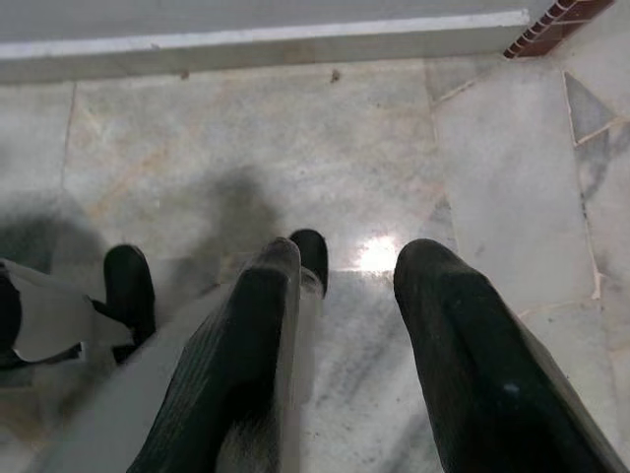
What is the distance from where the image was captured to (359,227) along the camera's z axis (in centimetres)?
63.6

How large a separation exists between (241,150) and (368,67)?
9.47 inches

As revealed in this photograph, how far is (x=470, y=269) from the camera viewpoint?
76 mm

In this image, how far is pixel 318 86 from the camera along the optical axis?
2.068 ft

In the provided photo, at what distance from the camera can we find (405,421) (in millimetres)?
633

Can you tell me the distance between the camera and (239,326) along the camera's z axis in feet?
0.20

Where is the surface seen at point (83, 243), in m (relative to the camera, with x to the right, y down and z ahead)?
(-0.376, 0.015, 0.646)

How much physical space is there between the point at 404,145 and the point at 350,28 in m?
0.19

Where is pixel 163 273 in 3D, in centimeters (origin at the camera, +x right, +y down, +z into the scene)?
(-24.3, 6.3, 64.4)

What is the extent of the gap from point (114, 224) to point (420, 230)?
0.49m

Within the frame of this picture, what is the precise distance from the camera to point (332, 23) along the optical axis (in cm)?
53.3

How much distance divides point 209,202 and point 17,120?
0.34m

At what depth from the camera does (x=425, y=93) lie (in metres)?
0.63

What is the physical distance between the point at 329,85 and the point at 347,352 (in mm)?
425

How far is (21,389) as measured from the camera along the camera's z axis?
64.5 centimetres

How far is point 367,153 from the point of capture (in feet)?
2.08

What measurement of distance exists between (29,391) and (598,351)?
918mm

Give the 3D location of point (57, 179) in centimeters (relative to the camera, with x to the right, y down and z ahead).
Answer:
(-41.7, -8.9, 64.4)
